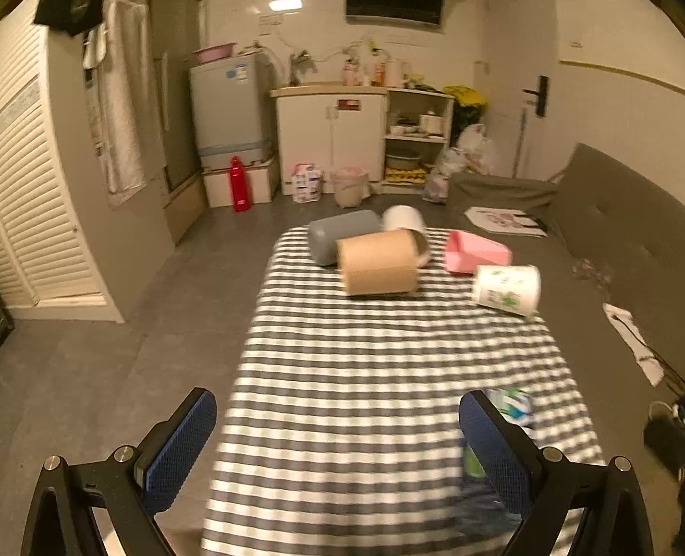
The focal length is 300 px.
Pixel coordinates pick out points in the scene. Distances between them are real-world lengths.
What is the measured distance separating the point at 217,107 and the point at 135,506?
6.816 ft

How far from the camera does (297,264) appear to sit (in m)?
0.45

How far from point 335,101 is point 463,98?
939 millimetres

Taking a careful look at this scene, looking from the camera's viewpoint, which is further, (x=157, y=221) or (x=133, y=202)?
(x=157, y=221)

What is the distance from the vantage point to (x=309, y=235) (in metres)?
0.43

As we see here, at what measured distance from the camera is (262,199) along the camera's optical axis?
1985 millimetres

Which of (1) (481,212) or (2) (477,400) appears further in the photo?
(1) (481,212)

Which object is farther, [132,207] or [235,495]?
[132,207]

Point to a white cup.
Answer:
(407,223)

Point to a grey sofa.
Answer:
(611, 247)

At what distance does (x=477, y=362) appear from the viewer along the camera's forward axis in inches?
11.76

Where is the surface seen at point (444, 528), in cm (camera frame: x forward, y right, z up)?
(15.7, 8.2, -19.2)

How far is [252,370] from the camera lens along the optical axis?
288 mm

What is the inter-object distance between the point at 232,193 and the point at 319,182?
596 mm

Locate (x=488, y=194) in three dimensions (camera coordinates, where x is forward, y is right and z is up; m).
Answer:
(1.148, 0.637, 0.379)

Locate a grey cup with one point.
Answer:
(338,235)

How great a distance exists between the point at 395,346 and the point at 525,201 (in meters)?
1.22

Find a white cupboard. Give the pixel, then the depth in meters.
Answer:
(333, 132), 1.843 meters

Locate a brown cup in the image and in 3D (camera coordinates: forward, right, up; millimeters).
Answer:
(377, 262), at (350, 42, 18)

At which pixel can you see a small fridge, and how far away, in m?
[230, 108], 1.586 m

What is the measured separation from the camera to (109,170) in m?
0.87

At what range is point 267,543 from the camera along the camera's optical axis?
5.84 inches

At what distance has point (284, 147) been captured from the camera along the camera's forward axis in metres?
1.89
